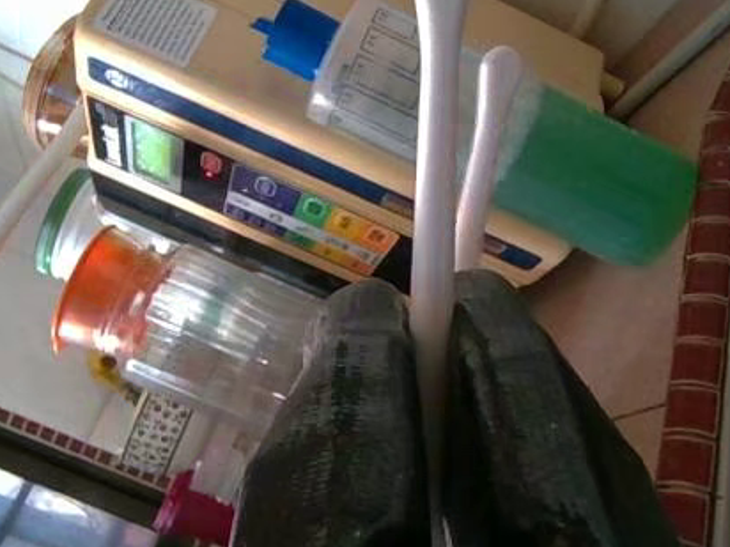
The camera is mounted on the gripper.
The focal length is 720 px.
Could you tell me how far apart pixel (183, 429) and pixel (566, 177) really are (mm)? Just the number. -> 287
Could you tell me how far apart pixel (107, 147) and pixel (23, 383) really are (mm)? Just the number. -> 571
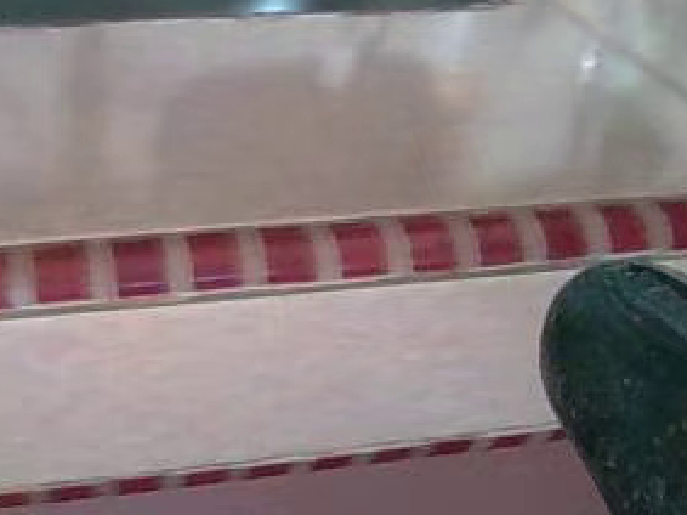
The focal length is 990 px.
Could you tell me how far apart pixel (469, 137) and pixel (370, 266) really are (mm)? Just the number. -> 75
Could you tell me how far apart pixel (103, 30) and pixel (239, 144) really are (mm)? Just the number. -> 96
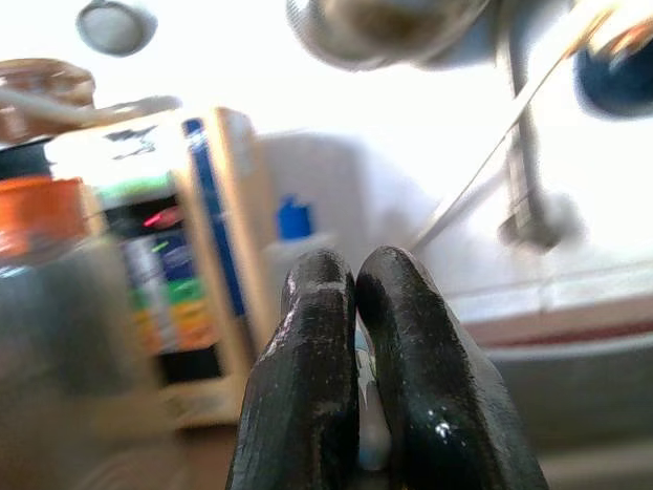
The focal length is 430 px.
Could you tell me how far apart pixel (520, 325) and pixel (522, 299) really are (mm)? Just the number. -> 39
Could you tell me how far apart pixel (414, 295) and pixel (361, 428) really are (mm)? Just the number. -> 23
